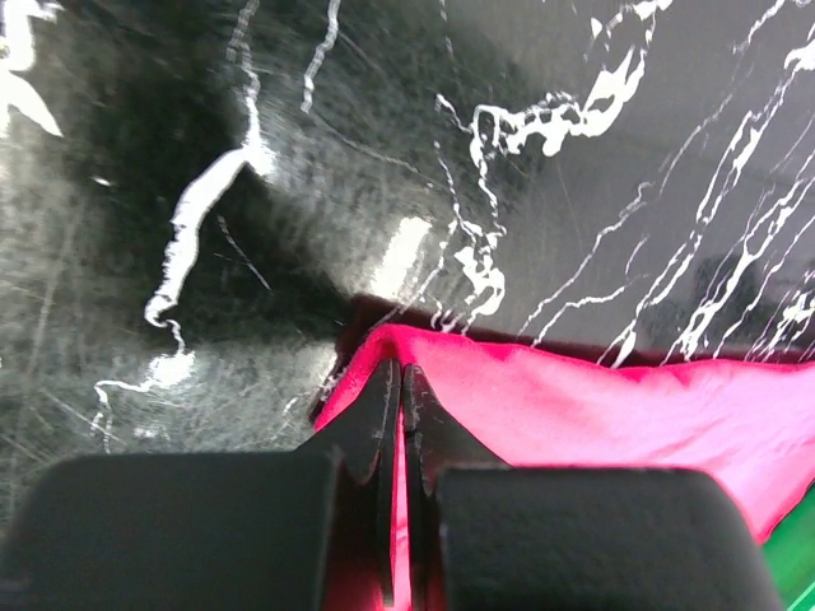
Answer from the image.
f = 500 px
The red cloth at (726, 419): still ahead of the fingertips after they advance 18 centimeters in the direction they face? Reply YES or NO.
NO.
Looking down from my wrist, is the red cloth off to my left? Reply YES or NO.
NO.
